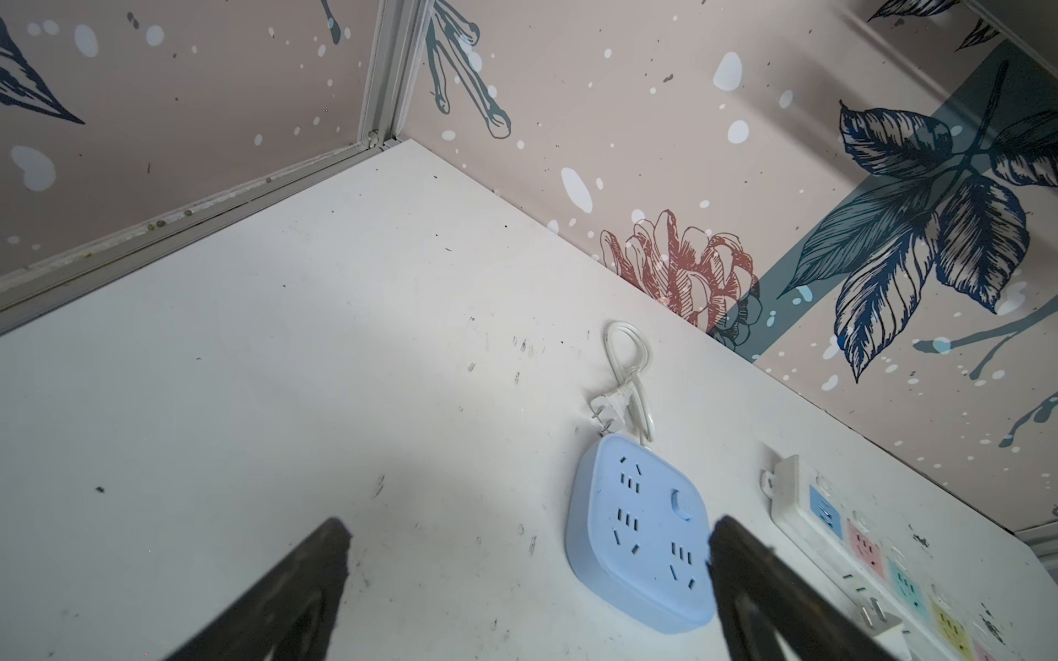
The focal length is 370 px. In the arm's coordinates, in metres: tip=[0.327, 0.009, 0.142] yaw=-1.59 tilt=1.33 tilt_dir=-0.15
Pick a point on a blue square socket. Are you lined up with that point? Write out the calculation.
Blue square socket: pixel (640, 532)
Going straight down, the gripper lands at: (392, 639)
Gap right in the image ≈ 0.134 m
Gap up in the image ≈ 0.054 m
Image right, in the arm's axes = (cos(yaw), sin(yaw)) = (cos(-1.59), sin(-1.59)) = (-0.019, -1.000)
Image up, in the arm's axes = (-sin(yaw), cos(yaw)) = (1.000, -0.019)
Move = gap right × image right + gap up × image up = 0.134 × (-0.019, -1.000) + 0.054 × (1.000, -0.019) = (0.051, -0.135) m
Goal = tip + move = (0.327, 0.009) + (0.051, -0.135) = (0.378, -0.126) m
Distance to move = √(0.051² + (-0.135)²) = 0.144 m
Lined up (within 0.02 m)? 0.144 ≥ 0.02, so no
